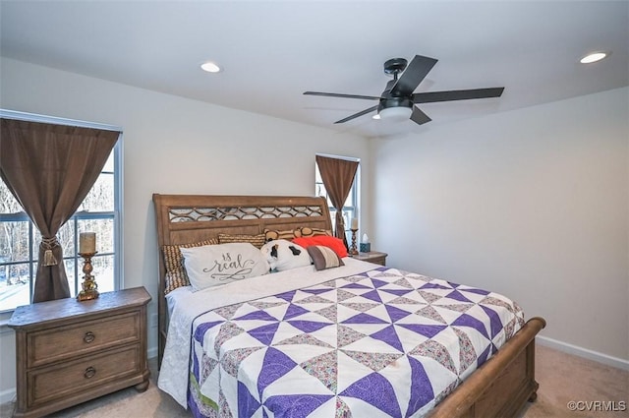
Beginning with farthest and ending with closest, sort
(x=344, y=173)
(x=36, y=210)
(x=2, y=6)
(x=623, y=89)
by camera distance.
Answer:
(x=344, y=173), (x=623, y=89), (x=36, y=210), (x=2, y=6)

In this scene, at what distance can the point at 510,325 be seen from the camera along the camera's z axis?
2.04 m

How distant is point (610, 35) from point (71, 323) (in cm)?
400

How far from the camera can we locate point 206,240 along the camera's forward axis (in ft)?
9.71

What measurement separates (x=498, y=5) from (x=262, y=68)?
5.21 feet

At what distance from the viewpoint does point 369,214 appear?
4.95 metres

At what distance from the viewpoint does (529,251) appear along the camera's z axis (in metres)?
3.30

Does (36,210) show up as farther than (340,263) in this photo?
No

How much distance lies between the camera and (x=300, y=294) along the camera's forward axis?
2.29 meters

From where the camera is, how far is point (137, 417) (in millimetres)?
2070

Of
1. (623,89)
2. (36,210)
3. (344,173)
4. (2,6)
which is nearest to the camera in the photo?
(2,6)

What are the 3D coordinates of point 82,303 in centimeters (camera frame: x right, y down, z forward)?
(-175, 71, 224)

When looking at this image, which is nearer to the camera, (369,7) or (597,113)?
(369,7)

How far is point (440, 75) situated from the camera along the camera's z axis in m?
2.44

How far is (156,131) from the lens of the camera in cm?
289

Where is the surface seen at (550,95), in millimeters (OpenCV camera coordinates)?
(2317, -1108, 2928)

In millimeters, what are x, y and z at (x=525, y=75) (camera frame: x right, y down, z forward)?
(1737, -1102, 2461)

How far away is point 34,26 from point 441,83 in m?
2.90

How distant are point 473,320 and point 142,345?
240 centimetres

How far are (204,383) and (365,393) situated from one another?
0.98 metres

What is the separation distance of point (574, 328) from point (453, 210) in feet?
5.55

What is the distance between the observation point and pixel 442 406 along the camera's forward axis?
131 centimetres
